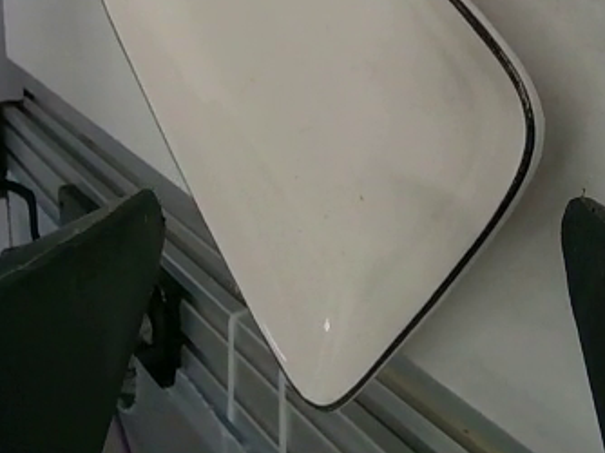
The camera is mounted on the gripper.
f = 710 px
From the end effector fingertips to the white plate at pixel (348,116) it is 10.8cm.
